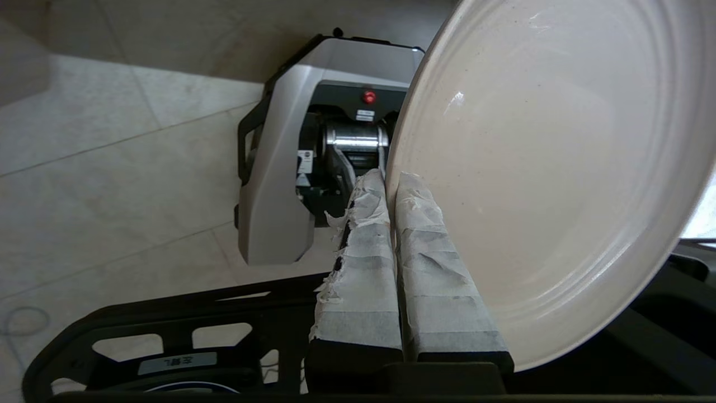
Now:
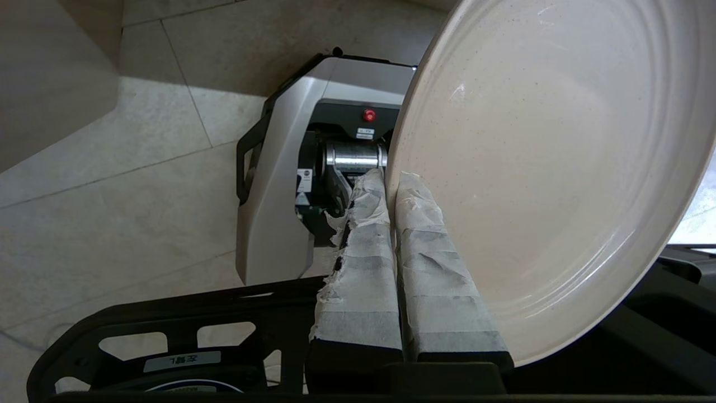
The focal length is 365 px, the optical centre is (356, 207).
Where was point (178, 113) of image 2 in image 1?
[122, 94]
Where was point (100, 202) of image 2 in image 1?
[48, 185]
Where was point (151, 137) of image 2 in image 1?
[95, 119]
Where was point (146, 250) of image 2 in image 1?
[101, 234]
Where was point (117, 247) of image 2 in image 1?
[69, 231]
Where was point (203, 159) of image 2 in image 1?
[153, 142]
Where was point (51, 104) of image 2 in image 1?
out of view
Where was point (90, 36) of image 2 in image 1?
out of view
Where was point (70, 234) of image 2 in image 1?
[18, 218]
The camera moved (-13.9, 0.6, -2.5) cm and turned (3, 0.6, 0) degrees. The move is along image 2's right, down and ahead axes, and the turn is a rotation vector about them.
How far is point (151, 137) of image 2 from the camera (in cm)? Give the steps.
Same point in image 1: (95, 119)
Lens distortion: small
Without the rotation = (95, 119) rotated by (-3, -0.6, 0) degrees = (92, 138)
Disparity in x = 92 − 151 = -59 px
Pixels from centre = 92 − 356 = -264 px
Depth = (focal length × move right − pixels from centre × move ahead) ÷ disparity = (365 × (-13.9) − (-264) × (-2.5)) ÷ (-59) = (-5073.5 − 660) ÷ (-59) = -5733.5 ÷ (-59) = 97.2 cm
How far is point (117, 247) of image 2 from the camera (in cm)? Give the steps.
Same point in image 1: (69, 231)
Lens distortion: small
Without the rotation = (69, 231) rotated by (-3, -0.6, 0) degrees = (61, 251)
Disparity in x = 61 − 117 = -56 px
Pixels from centre = 61 − 356 = -295 px
Depth = (focal length × move right − pixels from centre × move ahead) ÷ disparity = (365 × (-13.9) − (-295) × (-2.5)) ÷ (-56) = (-5073.5 − 737.5) ÷ (-56) = -5811 ÷ (-56) = 103.8 cm
